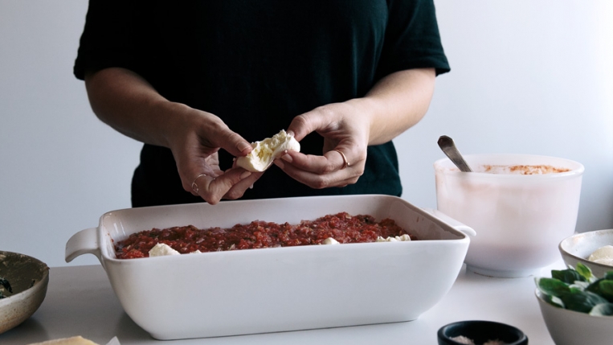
> Is the white ceramic baking dish in front of the spot at pixel [194, 33], as seen from the camera? True or false?
True.
> i need the depth for the spot at pixel [300, 303]
(Unit: centimetres) Digits only.
89.5
> I'd like to know the distance between the spot at pixel [300, 303] and the white ceramic baking dish @ [277, 269]. (Unit: centimetres) Digits only.
4.8
> need distance the spot at pixel [578, 307] to the spot at pixel [183, 56]
(Unit: centimetres) Digits only.
64.0
